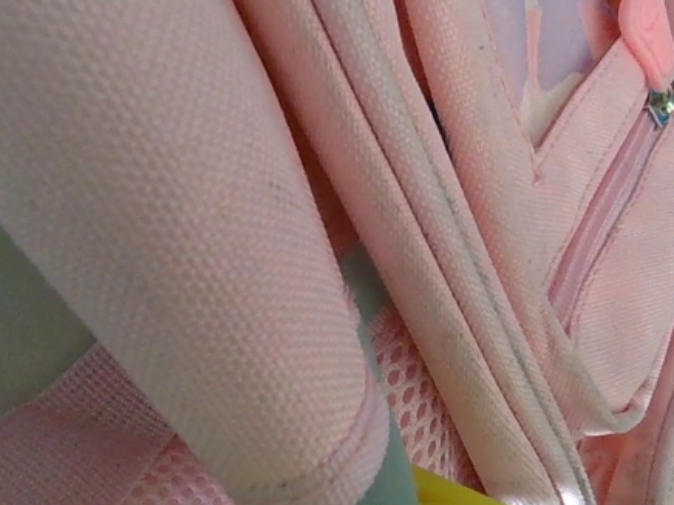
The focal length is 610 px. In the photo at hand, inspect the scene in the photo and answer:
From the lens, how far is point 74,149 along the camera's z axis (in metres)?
0.050

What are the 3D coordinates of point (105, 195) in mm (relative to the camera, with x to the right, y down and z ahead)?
(-19, -5, 51)

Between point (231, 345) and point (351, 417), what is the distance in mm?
14

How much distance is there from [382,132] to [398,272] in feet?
0.068

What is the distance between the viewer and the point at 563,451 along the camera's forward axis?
4.20 inches

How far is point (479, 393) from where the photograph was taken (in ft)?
0.319

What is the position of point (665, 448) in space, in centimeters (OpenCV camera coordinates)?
(8.1, 4.8, 14.3)

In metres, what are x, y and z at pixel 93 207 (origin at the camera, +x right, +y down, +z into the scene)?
(-0.020, -0.004, 0.051)

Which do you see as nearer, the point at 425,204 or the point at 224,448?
the point at 224,448

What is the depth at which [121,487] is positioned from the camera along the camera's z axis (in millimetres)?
98

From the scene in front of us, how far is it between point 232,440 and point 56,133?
3.0 centimetres

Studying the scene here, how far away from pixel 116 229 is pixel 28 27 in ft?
0.054

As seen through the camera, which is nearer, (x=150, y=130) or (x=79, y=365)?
(x=150, y=130)

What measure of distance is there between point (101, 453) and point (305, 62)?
71 millimetres

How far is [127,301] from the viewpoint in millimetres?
53

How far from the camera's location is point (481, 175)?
0.104 m

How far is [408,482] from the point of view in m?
0.064

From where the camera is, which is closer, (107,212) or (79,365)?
(107,212)

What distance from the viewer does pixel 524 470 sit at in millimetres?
103

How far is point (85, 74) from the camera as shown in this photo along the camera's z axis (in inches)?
1.92
